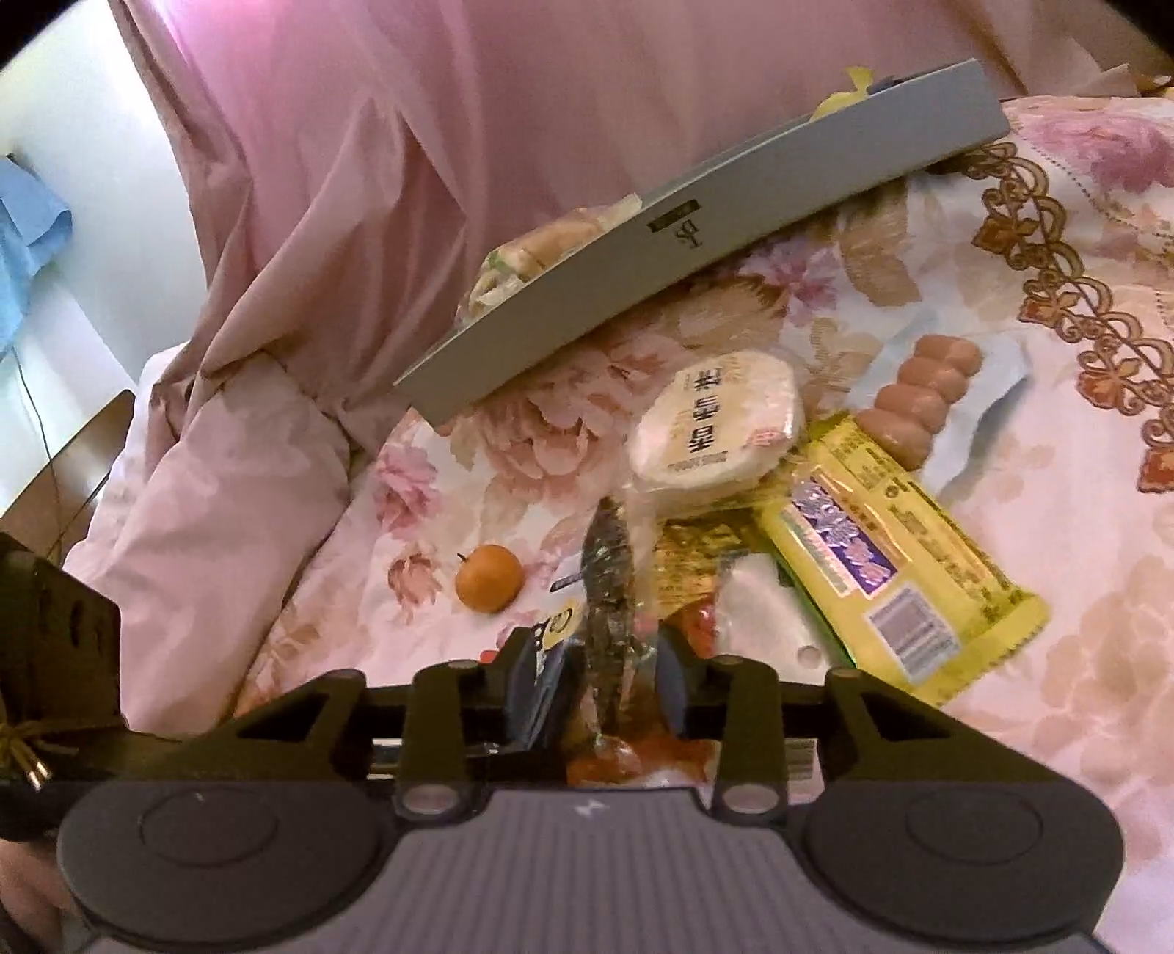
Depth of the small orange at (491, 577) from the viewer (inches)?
10.4
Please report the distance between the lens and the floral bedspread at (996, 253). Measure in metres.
0.171
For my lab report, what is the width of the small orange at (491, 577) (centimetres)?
3.3
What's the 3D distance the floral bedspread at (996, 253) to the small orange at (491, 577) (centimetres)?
28.8
